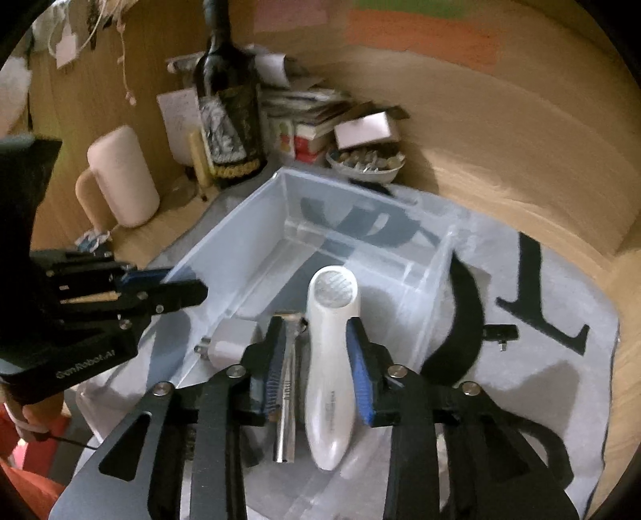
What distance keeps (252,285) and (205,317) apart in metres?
0.053

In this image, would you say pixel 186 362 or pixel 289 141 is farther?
pixel 289 141

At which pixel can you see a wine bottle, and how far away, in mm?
(230,100), 213 mm

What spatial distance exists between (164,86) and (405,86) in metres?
0.378

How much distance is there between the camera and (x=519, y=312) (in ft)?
0.627

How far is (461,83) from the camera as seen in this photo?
210mm

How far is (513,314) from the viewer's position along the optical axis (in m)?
0.191

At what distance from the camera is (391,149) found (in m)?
0.304

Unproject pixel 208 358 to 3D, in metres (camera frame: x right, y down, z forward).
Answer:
(-0.074, 0.066, 0.155)

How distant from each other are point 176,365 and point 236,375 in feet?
0.482

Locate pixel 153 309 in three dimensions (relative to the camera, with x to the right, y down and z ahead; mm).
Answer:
(-89, 24, 114)

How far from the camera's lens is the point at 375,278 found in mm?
229

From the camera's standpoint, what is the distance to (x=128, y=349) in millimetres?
85

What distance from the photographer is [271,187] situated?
20.8cm

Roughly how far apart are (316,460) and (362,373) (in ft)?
0.318

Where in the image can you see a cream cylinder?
[120,176]

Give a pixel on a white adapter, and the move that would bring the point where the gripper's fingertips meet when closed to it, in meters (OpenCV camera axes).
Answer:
(232, 344), offset (-0.053, 0.014, 0.019)

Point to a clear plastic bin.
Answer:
(224, 256)

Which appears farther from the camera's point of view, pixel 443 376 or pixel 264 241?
pixel 264 241

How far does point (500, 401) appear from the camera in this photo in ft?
0.460
